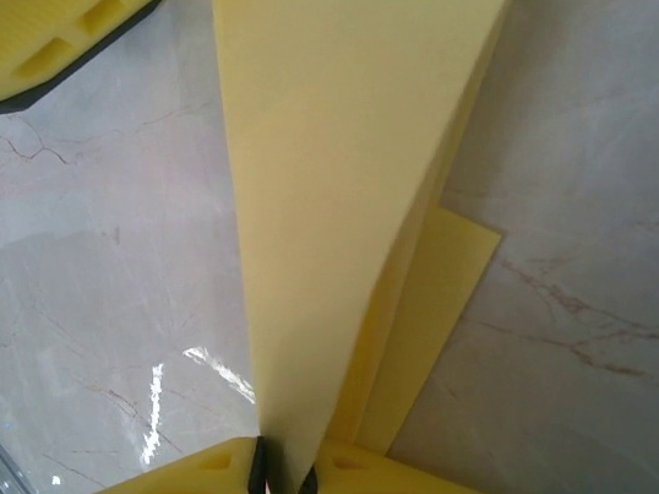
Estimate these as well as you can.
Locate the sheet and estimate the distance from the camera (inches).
(342, 168), 2.9 in

